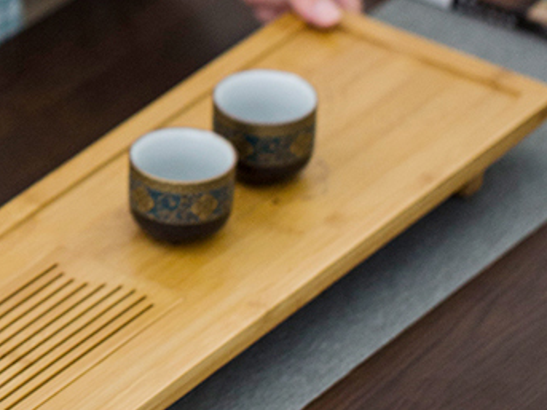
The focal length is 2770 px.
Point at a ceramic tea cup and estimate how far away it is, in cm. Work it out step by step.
Pixel: (182, 182)
Edges: (171, 241), (192, 130)
Size in the image = √((192 - 171)² + (241 - 130)²) = 113 px
True size ≈ 6.7 cm
Distance = focal length · true size / size in the image = 2770 · 6.7 / 113 = 164.2 cm
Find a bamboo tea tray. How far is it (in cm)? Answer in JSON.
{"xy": [3, 375], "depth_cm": 155.3}
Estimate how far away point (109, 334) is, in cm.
158.8
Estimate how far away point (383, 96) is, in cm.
181.1
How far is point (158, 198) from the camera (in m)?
1.633
